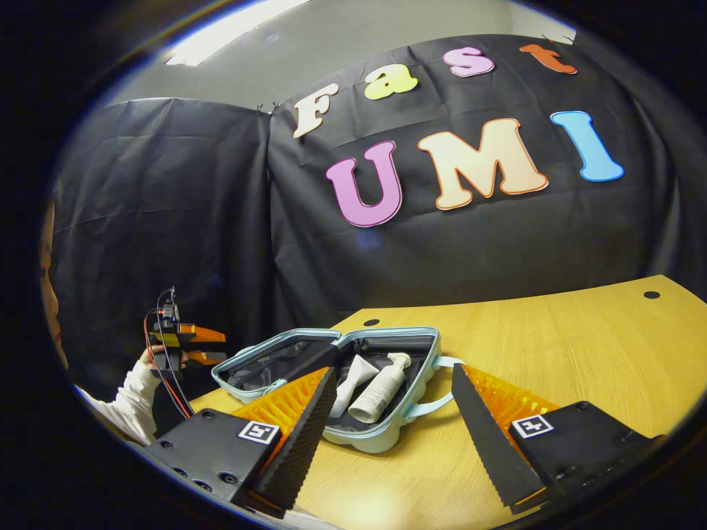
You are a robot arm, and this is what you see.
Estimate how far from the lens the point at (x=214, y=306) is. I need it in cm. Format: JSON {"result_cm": 89.7}
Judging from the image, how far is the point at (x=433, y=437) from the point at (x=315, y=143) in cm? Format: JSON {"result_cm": 122.7}
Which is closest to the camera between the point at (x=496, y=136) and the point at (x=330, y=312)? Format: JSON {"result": "point at (x=496, y=136)"}
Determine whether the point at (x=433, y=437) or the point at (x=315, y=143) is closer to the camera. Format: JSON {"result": "point at (x=433, y=437)"}
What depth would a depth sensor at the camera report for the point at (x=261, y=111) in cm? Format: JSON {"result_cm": 114.6}
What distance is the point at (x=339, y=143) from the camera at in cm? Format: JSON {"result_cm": 91.2}
